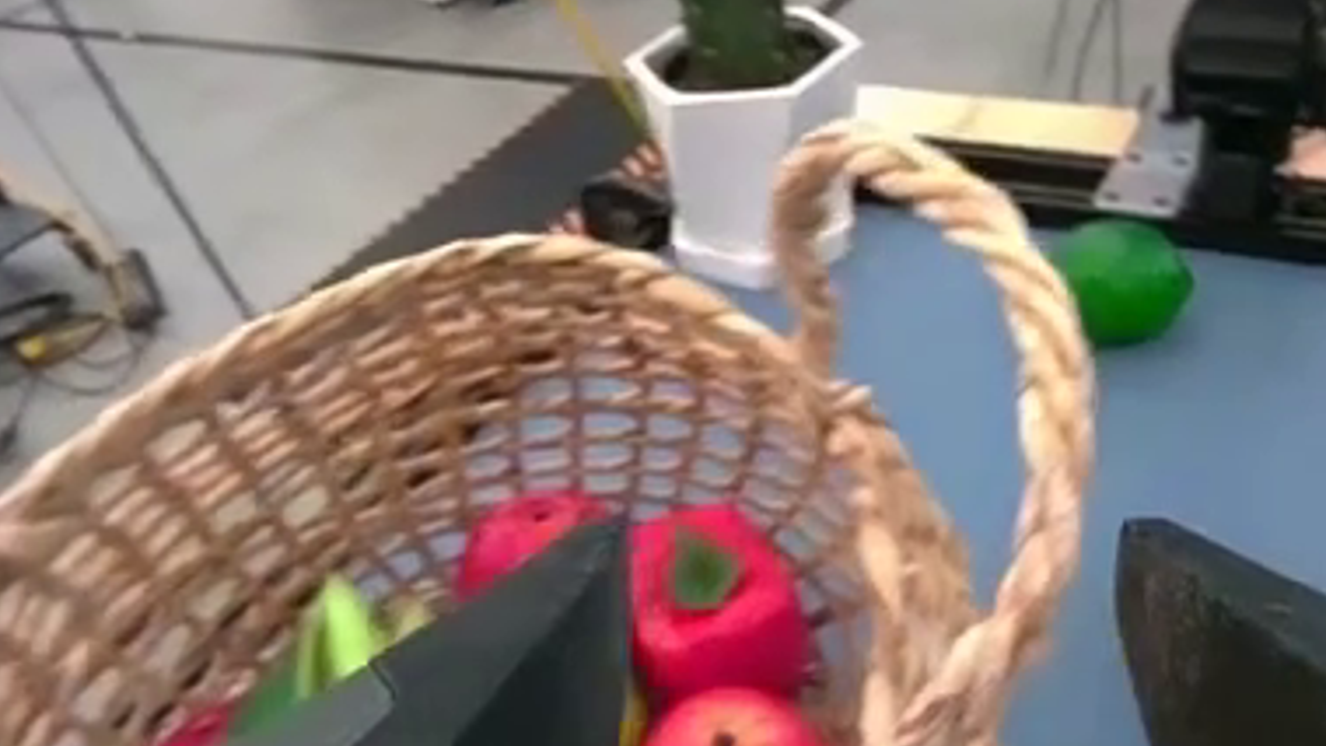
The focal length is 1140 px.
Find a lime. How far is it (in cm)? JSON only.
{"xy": [1121, 264], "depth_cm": 61.9}
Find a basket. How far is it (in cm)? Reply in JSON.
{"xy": [523, 365], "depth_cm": 43.6}
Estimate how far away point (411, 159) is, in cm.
298.5
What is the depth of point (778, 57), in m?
0.691
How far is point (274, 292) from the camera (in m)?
2.551
